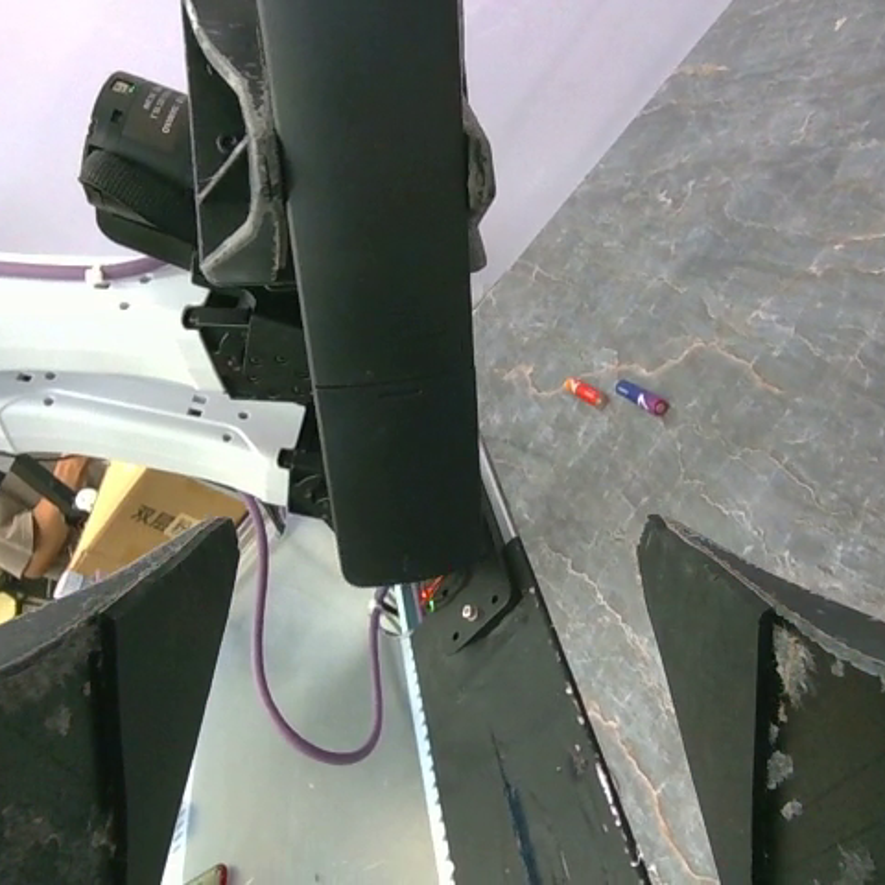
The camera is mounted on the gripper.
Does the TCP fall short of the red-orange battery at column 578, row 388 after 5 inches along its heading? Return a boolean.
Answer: true
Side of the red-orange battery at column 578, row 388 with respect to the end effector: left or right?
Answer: right
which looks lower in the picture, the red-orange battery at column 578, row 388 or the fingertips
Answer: the fingertips
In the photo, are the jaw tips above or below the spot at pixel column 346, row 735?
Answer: above
